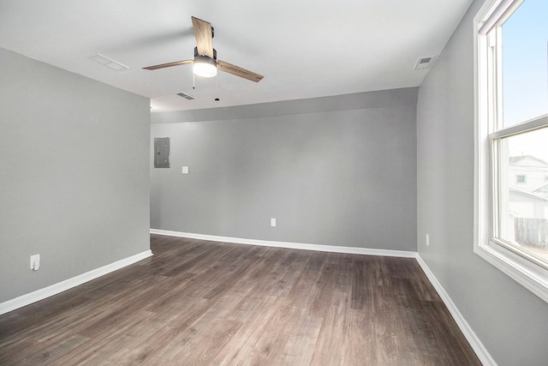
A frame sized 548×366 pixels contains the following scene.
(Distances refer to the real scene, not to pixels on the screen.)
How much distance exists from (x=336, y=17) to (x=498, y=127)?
1.30 metres

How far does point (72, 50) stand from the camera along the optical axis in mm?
2332

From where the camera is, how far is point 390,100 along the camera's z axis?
3619mm

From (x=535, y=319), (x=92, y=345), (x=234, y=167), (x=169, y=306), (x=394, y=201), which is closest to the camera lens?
(x=535, y=319)

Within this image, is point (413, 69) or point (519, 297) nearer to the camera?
point (519, 297)

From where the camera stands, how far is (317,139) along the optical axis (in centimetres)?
408

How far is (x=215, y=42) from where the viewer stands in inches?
88.5

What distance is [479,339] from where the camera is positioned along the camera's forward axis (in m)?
1.67

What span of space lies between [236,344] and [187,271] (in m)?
1.61

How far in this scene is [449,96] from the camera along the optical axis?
222 centimetres

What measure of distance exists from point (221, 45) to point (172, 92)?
5.22ft

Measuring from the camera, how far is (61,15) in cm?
184

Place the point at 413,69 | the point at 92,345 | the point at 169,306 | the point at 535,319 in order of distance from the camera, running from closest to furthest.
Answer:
the point at 535,319 → the point at 92,345 → the point at 169,306 → the point at 413,69

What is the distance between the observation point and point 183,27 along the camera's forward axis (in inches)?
79.1

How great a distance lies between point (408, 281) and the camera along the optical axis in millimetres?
2881

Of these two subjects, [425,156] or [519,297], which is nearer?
[519,297]

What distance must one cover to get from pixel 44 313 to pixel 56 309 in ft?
0.29

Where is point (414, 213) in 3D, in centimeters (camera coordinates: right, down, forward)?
(201, 43, 368)

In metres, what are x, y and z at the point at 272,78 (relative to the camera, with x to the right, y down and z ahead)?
(-0.02, -1.25, 3.08)

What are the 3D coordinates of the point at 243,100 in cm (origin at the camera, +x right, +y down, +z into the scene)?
(-48, -129, 404)

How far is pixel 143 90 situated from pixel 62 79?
874 millimetres

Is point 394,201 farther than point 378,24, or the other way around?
point 394,201

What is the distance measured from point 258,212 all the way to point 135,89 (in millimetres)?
2535
